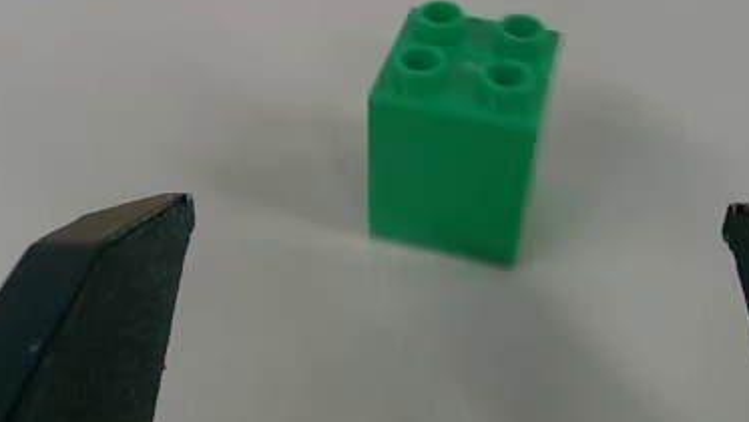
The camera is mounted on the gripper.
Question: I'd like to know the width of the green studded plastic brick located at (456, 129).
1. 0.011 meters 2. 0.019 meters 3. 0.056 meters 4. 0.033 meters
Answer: 4. 0.033 meters

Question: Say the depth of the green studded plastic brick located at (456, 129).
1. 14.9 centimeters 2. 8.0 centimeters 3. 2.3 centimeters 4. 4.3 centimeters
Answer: 1. 14.9 centimeters

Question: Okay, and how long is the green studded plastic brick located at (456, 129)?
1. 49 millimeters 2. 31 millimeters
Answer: 1. 49 millimeters

